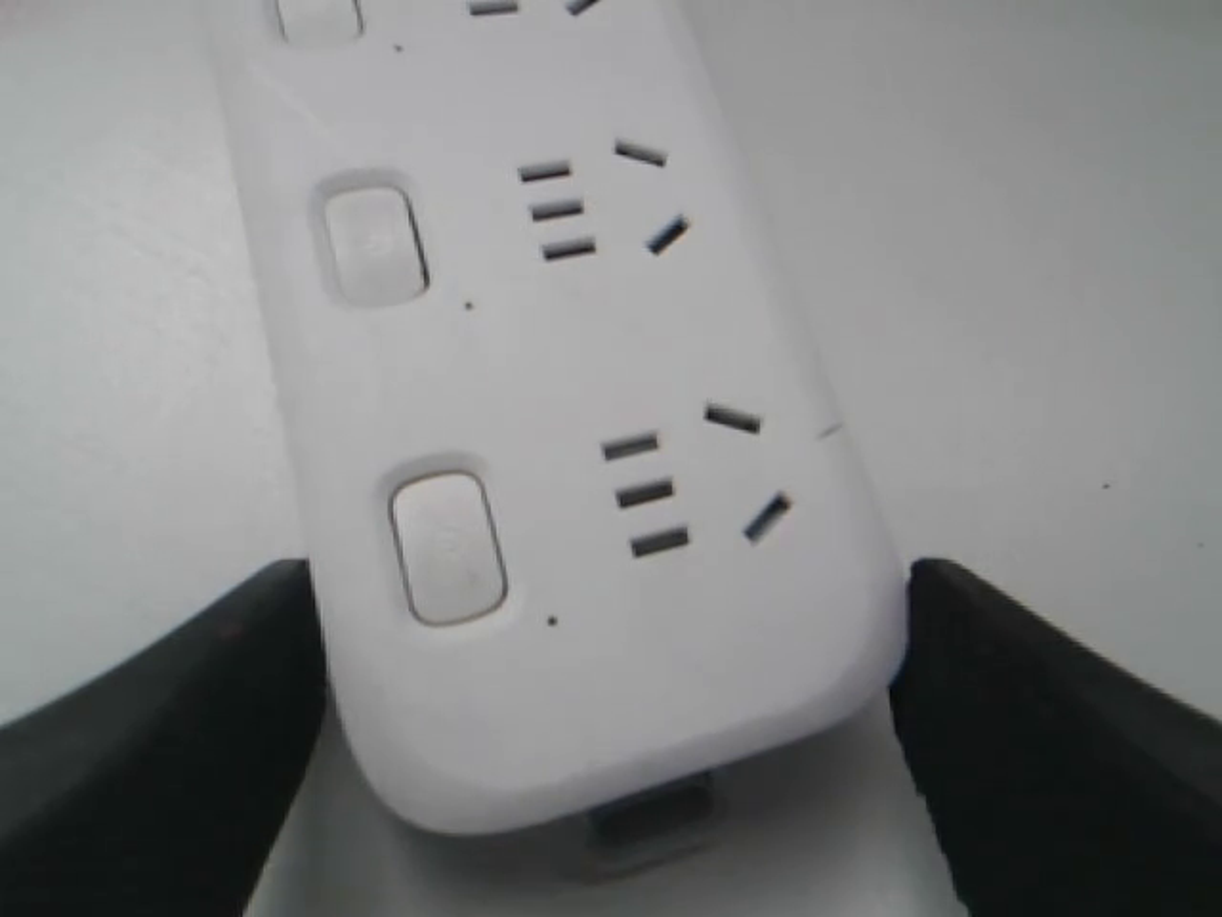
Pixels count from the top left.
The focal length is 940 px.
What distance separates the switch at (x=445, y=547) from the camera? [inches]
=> ~3.9in.
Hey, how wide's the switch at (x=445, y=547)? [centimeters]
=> ~1.0cm.
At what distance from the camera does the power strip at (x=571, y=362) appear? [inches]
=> ~4.2in.
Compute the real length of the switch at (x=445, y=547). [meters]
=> ~0.016m.
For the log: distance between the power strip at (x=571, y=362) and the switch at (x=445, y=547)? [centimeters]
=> ~2.5cm.
